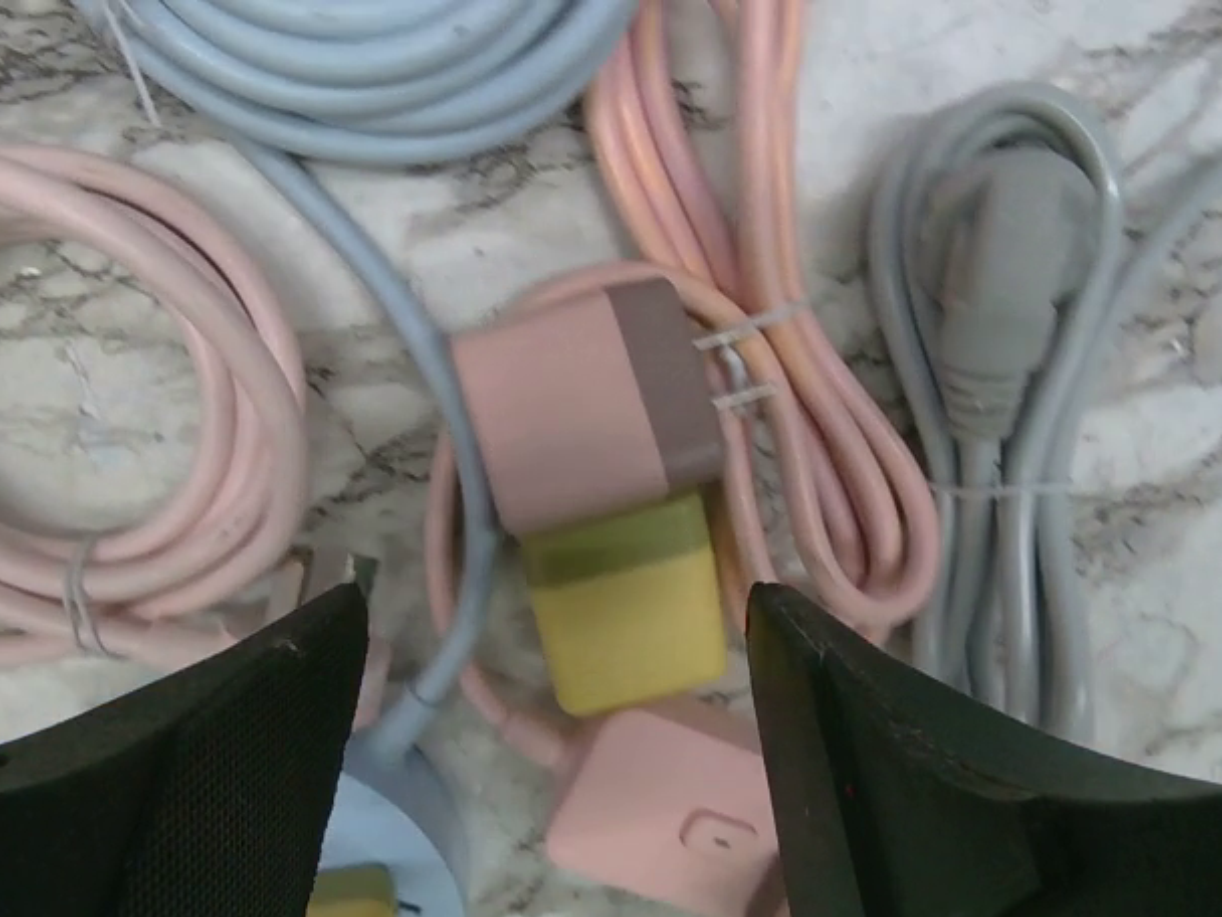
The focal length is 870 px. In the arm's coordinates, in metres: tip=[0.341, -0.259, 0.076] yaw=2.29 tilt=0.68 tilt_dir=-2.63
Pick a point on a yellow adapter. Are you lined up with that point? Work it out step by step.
Yellow adapter: pixel (624, 584)
Spot straight below the gripper: (535, 546)
Error right in the image: about 0.018 m
Error up in the image: about -0.008 m
Image right, in the arm's axes = (cos(yaw), sin(yaw)) = (cos(2.29), sin(2.29)) = (-0.659, 0.752)
Image up, in the arm's axes = (-sin(yaw), cos(yaw)) = (-0.752, -0.659)
Move = error right * image right + error up * image up = 0.018 * (-0.659, 0.752) + (-0.008) * (-0.752, -0.659) = (-0.006, 0.019) m
Target = tip + move = (0.341, -0.259) + (-0.006, 0.019) = (0.335, -0.240) m
Distance to move = sqrt((-0.006)^2 + 0.019^2) = 0.01992 m
Lined up (within 0.02 m)? 0.01992 < 0.02, so yes
